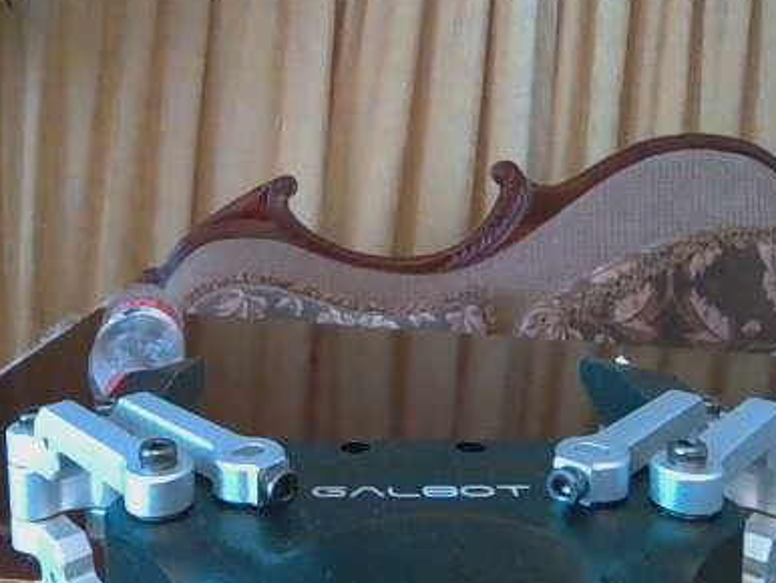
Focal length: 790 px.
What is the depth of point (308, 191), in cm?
244.0
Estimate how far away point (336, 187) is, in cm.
252.7
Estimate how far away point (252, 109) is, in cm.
250.0
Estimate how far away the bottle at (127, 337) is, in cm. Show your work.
Physical size ≈ 7.5 cm
Opposite edges: (89, 360), (178, 309)
Size in pixels = √((178 - 89)² + (360 - 309)²) = 103 px
Depth = focal length · physical size / size in pixels = 790 · 7.5 / 103 = 57.5 cm
